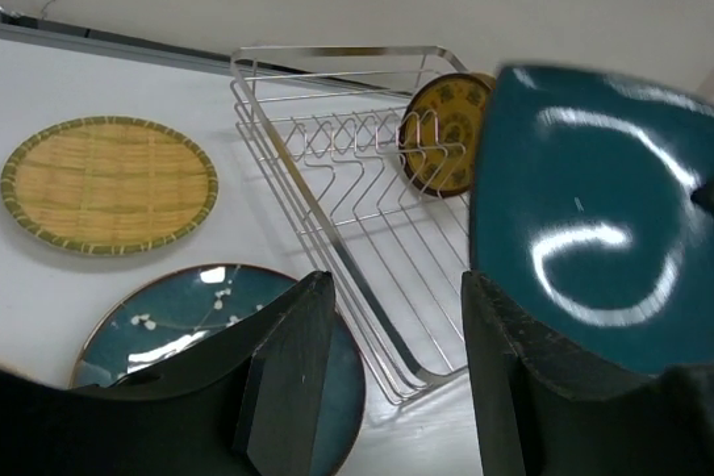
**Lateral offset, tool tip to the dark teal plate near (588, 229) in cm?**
right: 11.0 cm

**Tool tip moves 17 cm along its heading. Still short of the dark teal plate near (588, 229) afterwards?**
no

